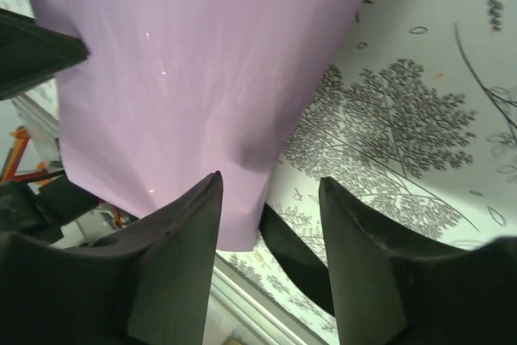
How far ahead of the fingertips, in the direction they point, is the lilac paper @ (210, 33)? I'd say 3.7 centimeters.
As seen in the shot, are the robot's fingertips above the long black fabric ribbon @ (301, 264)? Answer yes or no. Yes.
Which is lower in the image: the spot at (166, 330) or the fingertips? The spot at (166, 330) is lower in the image.
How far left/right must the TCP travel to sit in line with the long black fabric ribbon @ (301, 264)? It comes to 2.1 centimeters to the right.
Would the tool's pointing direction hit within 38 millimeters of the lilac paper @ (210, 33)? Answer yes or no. no
